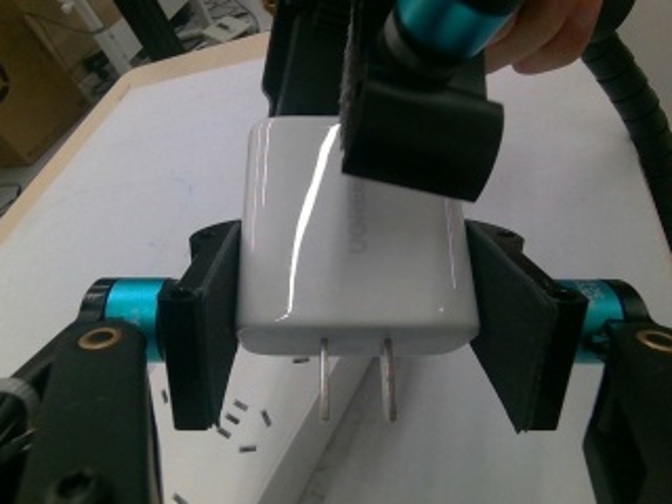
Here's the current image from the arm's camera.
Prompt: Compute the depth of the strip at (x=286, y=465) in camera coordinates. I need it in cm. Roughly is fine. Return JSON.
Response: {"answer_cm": 18}

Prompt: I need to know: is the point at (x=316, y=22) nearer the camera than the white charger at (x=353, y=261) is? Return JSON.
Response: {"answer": false}

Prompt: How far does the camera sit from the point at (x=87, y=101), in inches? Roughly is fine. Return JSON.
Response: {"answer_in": 96}

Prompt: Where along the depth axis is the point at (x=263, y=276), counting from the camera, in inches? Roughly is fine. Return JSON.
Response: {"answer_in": 3}

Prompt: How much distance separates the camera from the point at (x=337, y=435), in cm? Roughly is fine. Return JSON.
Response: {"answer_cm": 20}

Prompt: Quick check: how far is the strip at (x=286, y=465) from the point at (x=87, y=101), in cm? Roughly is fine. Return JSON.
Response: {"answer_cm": 279}

